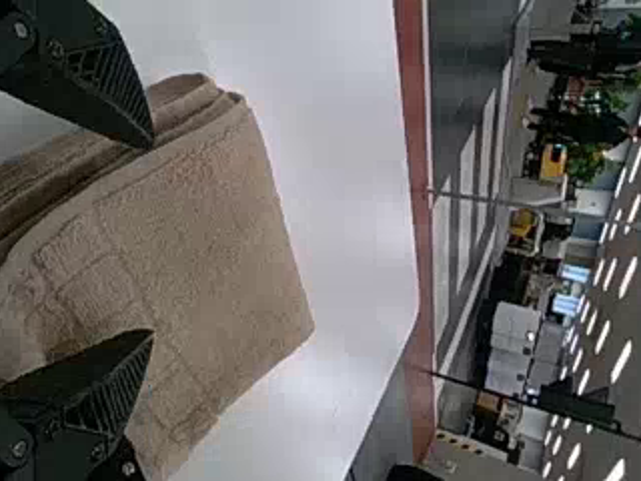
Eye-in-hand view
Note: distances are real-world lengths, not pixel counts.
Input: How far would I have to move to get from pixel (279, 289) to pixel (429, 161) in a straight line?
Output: About 132.2 in apart.
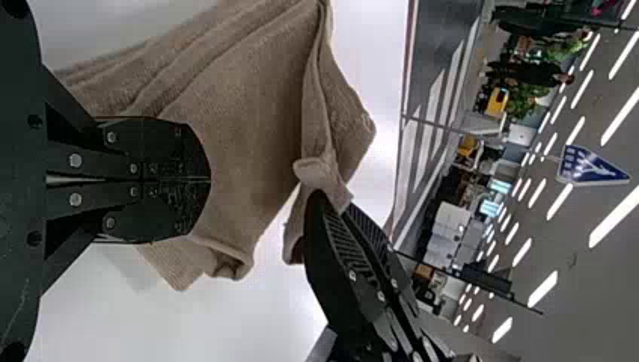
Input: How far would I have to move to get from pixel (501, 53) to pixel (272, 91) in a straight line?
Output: About 332.6 in apart.
